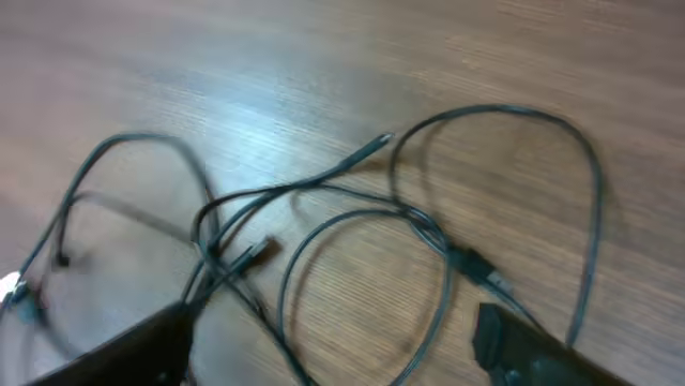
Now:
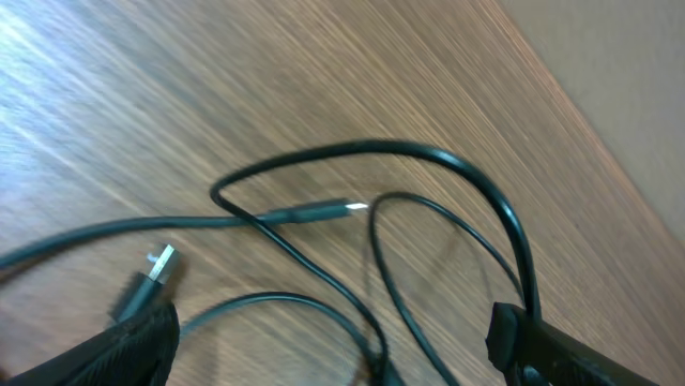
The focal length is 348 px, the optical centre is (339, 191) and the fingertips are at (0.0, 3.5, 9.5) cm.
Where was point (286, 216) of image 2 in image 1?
[346, 162]
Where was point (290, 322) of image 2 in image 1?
[377, 230]
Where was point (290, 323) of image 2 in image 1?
[377, 231]
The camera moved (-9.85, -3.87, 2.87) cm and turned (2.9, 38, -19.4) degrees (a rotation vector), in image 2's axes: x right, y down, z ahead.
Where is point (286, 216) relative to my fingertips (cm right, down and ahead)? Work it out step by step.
Same point in image 1: (346, 162)
Lens distortion: small
With the camera's turn undone = (346, 162) rotated by (-2.9, -38, 19.4) degrees = (94, 134)
Shift in x = 94 − 286 = -192 px
Pixels from centre = 94 − 339 = -245 px
Depth = (focal length × move right − pixels from centre × move ahead) ÷ shift = (348 × (-9.85) − (-245) × 2.87) ÷ (-192) = (-3427.8 − (-703.15)) ÷ (-192) = -2724.65 ÷ (-192) = 14.2 cm
Right of the camera = (x − centre x) × depth ÷ focal length = (286 − 339) × 14.2 ÷ 348 = -2.2 cm
Down from the camera = (y − centre y) × depth ÷ focal length = (216 − 191) × 14.2 ÷ 348 = 1.0 cm
Offset = (right, down, depth) − fingertips = (-2.2, 1.0, 14.2) − (0.0, 3.5, 9.5) = (-2.2, -2.5, 4.7) cm
Between the fingers? no
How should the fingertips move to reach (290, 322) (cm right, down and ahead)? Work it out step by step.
Same point in image 1: (377, 230)
Lens distortion: small
With the camera's turn undone = (377, 230) rotated by (-2.9, -38, 19.4) degrees = (104, 224)
Shift in x = 104 − 290 = -186 px
Pixels from centre = 104 − 339 = -235 px
Depth = (focal length × move right − pixels from centre × move ahead) ÷ shift = (348 × (-9.85) − (-235) × 2.87) ÷ (-186) = (-3427.8 − (-674.45)) ÷ (-186) = -2753.35 ÷ (-186) = 14.8 cm
Right of the camera = (x − centre x) × depth ÷ focal length = (290 − 339) × 14.8 ÷ 348 = -2.1 cm
Down from the camera = (y − centre y) × depth ÷ focal length = (322 − 191) × 14.8 ÷ 348 = 5.6 cm
Offset = (right, down, depth) − fingertips = (-2.1, 5.6, 14.8) − (0.0, 3.5, 9.5) = (-2.1, 2.1, 5.3) cm
Between the fingers? no
